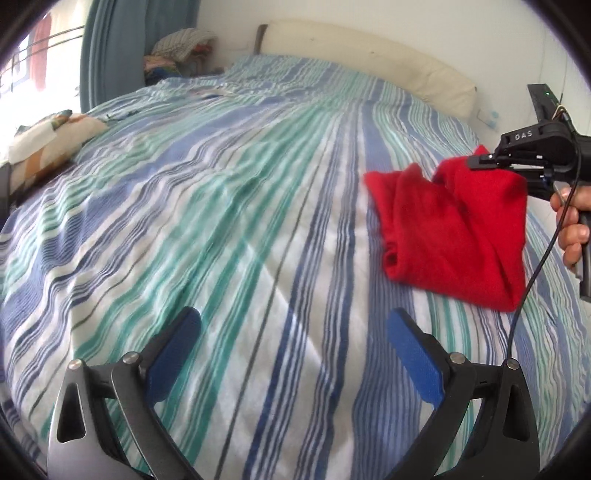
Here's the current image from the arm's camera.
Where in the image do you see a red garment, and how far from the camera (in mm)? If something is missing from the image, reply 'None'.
(458, 229), 232 millimeters
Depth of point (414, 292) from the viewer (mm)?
180 millimeters.
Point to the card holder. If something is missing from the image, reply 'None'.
None
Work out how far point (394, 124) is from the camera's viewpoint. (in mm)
757 millimeters.
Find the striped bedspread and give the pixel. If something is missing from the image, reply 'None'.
(229, 207)
